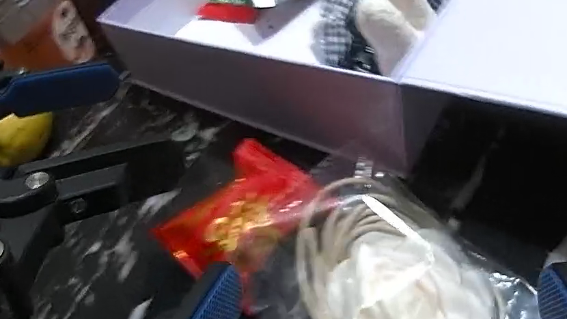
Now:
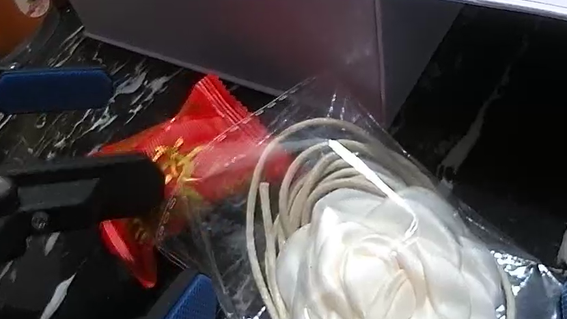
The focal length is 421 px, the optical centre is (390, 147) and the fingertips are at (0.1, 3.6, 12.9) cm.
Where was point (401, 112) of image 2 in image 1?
[417, 163]
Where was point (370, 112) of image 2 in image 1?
[392, 170]
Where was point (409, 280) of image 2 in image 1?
[425, 296]
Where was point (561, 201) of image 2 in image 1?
[544, 233]
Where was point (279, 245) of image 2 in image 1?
[325, 275]
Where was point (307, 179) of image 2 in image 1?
[344, 225]
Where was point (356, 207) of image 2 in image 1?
[384, 245]
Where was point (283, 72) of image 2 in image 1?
[318, 131]
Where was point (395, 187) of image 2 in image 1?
[413, 228]
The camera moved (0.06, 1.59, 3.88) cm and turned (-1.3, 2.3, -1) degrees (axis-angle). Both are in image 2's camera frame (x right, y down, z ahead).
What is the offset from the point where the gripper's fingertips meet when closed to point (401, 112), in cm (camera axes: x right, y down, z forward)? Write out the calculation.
In image 1: (417, 163)
Lens distortion: small
Without the rotation = (417, 163) rotated by (1.3, -2.3, 1) degrees = (400, 154)
Disparity in y = 154 − 112 = 42 px
Pixels from centre = 154 − 147 = 7 px
Depth = (focal length × move down − pixels from centre × move ahead) / disparity = (421 × 1.59 − 7 × 3.88) / 42 = (669.39 − 27.16) / 42 = 642.23 / 42 = 15.3 cm
Right of the camera = (x − centre x) × depth / focal length = (401 − 390) × 15.3 / 421 = 0.4 cm
Down from the camera = (y − centre y) × depth / focal length = (112 − 147) × 15.3 / 421 = -1.3 cm
Offset = (right, down, depth) − fingertips = (0.4, -1.3, 15.3) − (0.1, 3.6, 12.9) = (0.3, -4.9, 2.4) cm
Would closing now pinch that exact spot? no
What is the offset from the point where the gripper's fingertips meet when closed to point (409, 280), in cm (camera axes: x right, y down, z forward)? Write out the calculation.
In image 1: (425, 296)
Lens distortion: small
Without the rotation = (425, 296) rotated by (1.3, -2.3, 1) degrees = (405, 285)
Disparity in y = 285 − 280 = 5 px, too small to triangulate
Depth by eye ≈ 10.0 cm
Right of the camera ≈ 0.5 cm
Down from the camera ≈ 3.3 cm
Offset = (right, down, depth) − fingertips = (0.5, 3.3, 10.0) − (0.1, 3.6, 12.9) = (0.4, -0.3, -2.9) cm
Would closing now pinch that exact spot? maybe
